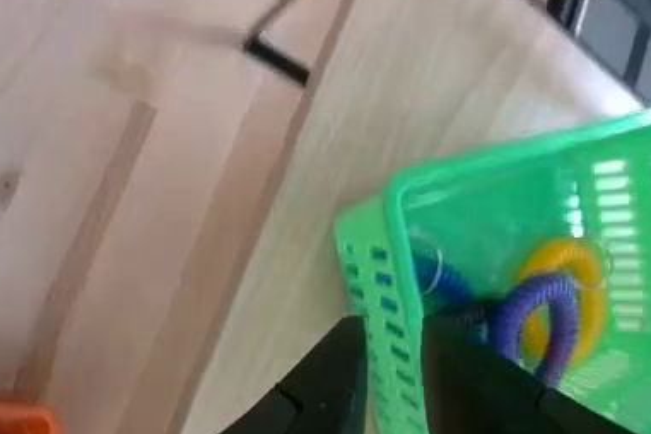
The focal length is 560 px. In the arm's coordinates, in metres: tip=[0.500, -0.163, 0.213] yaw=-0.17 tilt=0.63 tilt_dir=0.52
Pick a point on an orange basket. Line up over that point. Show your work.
Orange basket: at (4, 433)
Spot straight below the gripper: (270, 320)
Gap right in the image ≈ -0.078 m
Gap up in the image ≈ -0.054 m
Image right, in the arm's axes = (cos(yaw), sin(yaw)) = (cos(-0.17), sin(-0.17)) = (0.986, -0.169)
Image up, in the arm's axes = (-sin(yaw), cos(yaw)) = (0.169, 0.986)
Move = gap right * image right + gap up * image up = -0.078 * (0.986, -0.169) + (-0.054) * (0.169, 0.986) = (-0.086, -0.040) m
New position = tip + move = (0.500, -0.163) + (-0.086, -0.040) = (0.414, -0.203) m
Length of the move = sqrt((-0.086)^2 + (-0.040)^2) = 0.095 m
Lined up before moving (within 0.02 m)? 0.095 >= 0.02, so no
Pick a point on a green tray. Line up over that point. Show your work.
Green tray: at (622, 181)
Spot straight below the gripper: (270, 320)
Gap right in the image ≈ 0.143 m
Gap up in the image ≈ 0.053 m
Image right, in the arm's axes = (cos(yaw), sin(yaw)) = (cos(-0.17), sin(-0.17)) = (0.986, -0.169)
Image up, in the arm's axes = (-sin(yaw), cos(yaw)) = (0.169, 0.986)
Move = gap right * image right + gap up * image up = 0.143 * (0.986, -0.169) + 0.053 * (0.169, 0.986) = (0.150, 0.028) m
New position = tip + move = (0.500, -0.163) + (0.150, 0.028) = (0.650, -0.135) m
Length of the move = sqrt(0.150^2 + 0.028^2) = 0.153 m
Lined up before moving (within 0.02 m)? 0.153 >= 0.02, so no
